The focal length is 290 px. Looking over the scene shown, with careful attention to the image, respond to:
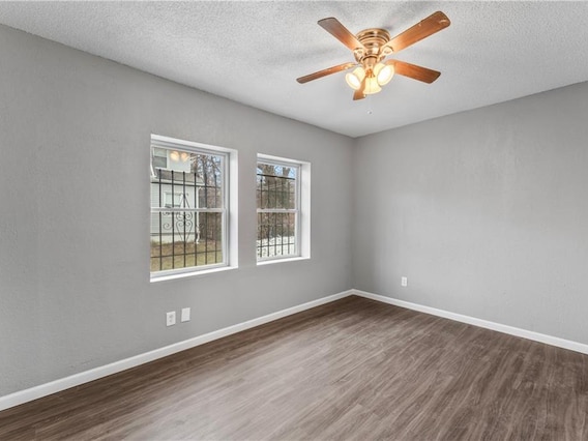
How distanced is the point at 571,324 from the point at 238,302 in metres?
3.43

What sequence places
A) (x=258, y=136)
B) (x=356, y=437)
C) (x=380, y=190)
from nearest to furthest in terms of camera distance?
(x=356, y=437) < (x=258, y=136) < (x=380, y=190)

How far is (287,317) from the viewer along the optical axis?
3805mm

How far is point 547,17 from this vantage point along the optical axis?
1.81 m

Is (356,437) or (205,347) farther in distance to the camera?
(205,347)

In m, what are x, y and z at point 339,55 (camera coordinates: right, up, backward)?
(0.37, 1.34, -2.38)

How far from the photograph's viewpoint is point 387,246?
4363 millimetres

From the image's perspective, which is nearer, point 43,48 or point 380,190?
point 43,48

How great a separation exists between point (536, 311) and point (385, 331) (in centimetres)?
159

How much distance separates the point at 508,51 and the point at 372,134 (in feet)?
7.81

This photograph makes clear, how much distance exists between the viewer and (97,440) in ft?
5.89

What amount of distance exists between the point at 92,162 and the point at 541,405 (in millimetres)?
3848

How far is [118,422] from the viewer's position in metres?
1.94

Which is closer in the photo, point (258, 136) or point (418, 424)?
point (418, 424)

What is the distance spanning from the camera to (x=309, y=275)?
13.7 feet

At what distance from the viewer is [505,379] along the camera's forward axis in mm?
2331

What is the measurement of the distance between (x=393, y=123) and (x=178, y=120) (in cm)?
279

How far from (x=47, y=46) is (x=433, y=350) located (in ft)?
13.6

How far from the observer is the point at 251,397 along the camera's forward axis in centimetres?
217

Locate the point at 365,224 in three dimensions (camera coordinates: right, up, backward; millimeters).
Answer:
(1158, -59, -4649)

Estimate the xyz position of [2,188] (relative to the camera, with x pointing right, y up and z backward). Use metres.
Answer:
(-1.98, 0.22, -2.11)

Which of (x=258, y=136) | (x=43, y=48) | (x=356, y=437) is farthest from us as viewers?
(x=258, y=136)

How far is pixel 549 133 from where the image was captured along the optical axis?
2927mm
